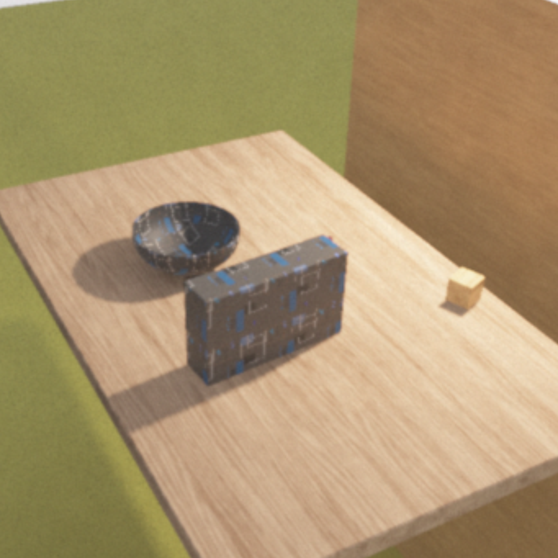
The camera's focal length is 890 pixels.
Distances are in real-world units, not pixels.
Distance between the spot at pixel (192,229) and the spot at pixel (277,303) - 31.5 cm
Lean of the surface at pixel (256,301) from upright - 0 degrees
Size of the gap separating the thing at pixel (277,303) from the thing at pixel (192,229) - 12.5 cm
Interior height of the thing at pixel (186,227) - 5.7 cm
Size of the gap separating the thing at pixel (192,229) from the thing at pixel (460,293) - 29.5 cm
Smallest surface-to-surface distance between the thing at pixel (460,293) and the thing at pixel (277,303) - 16.8 cm
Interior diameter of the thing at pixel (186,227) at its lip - 15.1 cm
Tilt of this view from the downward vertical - 56 degrees
